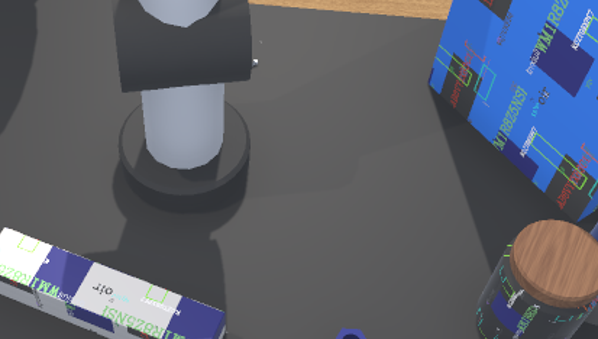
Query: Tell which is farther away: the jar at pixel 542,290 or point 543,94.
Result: Point 543,94.
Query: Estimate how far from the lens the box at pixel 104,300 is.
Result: Approx. 69.2 cm.
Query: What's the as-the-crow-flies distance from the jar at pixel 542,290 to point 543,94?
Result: Approx. 20.0 cm.
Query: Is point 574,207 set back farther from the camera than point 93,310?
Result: Yes.
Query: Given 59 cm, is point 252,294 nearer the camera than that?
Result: No.
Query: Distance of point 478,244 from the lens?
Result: Approx. 80.1 cm.
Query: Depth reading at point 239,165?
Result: Approx. 78.9 cm.
